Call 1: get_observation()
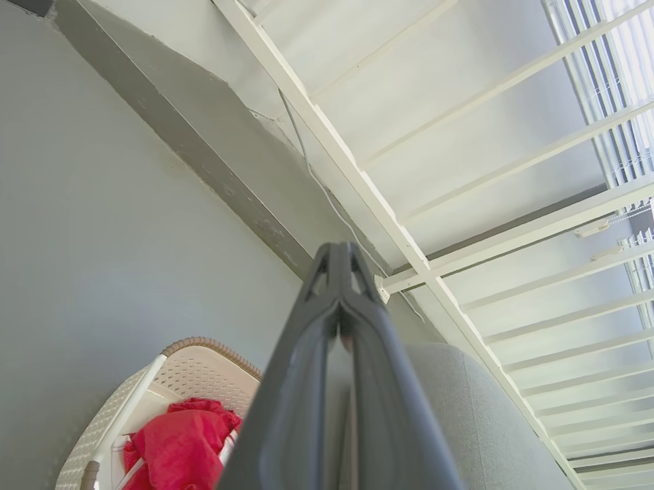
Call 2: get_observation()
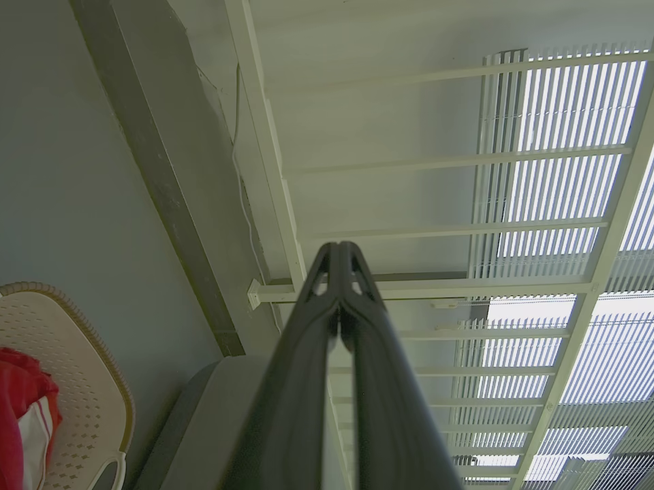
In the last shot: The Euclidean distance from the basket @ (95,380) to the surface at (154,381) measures 11.3 inches.
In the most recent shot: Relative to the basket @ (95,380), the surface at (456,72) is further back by 8.5 inches.
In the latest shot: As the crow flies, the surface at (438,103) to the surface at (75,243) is 35.9 inches.
